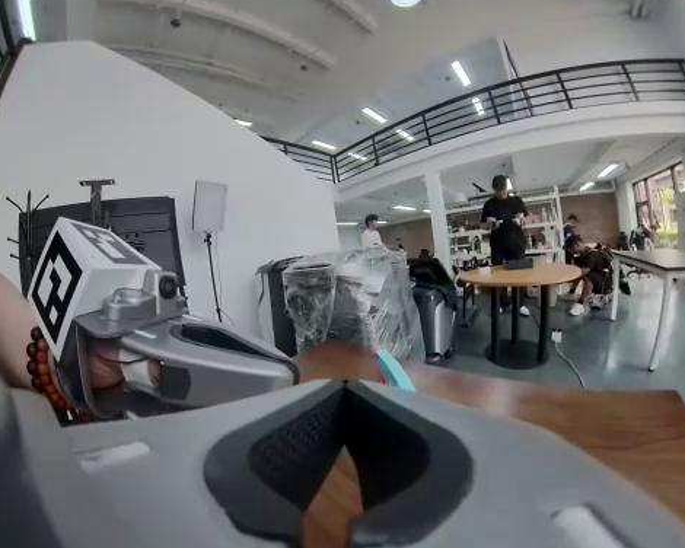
1. Is the spot at (x=505, y=413) nearer to the point the photo was taken from than the spot at (x=407, y=85)? Answer yes or no.
Yes.
2. What's the distance from my viewpoint to the spot at (x=354, y=155) (feet)? Roughly is fine.
15 feet or so.
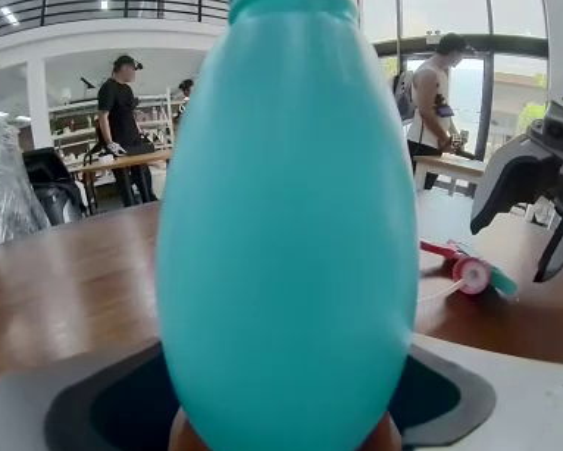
3. Is the spot at (x=472, y=175) nearer to the point the photo was taken from than the spot at (x=138, y=44)? Answer yes or no.
Yes.
4. What's the distance from my viewpoint to the spot at (x=116, y=112) (feet)? Roughly is fine.
5 feet or so.
